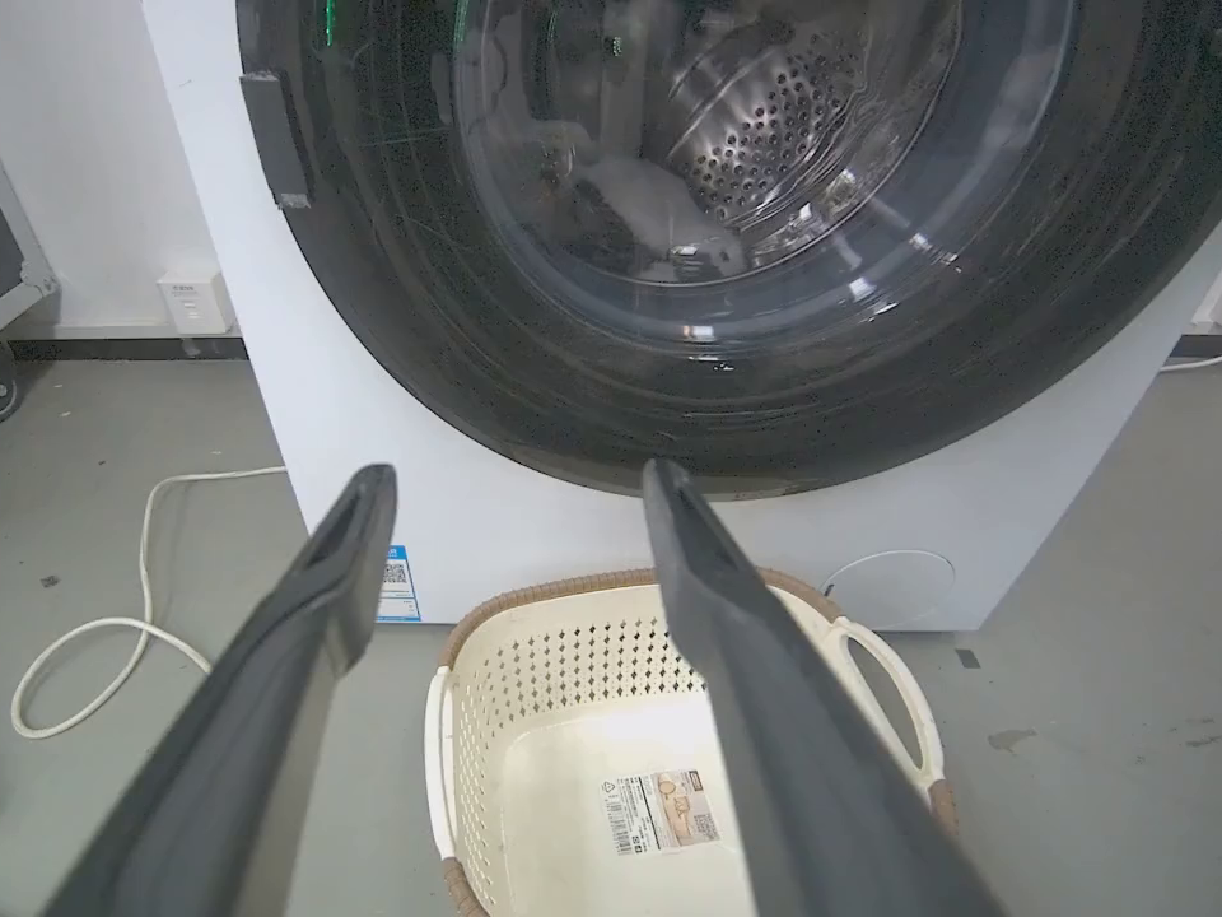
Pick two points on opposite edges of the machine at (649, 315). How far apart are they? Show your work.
Real span ≈ 59.6 cm
Edges: (238, 315), (1189, 315)
Span in pixels = 1189 - 238 = 951 px
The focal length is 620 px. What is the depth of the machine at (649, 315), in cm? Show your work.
Depth = focal length * real span / span in pixels = 620 * 59.6 / 951 = 38.9 cm
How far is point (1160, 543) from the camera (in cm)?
67.4
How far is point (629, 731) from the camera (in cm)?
53.5
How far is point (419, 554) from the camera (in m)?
0.54
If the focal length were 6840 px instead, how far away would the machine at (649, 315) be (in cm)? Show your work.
Depth = focal length * real span / span in pixels = 6840 * 59.6 / 951 = 428.7 cm
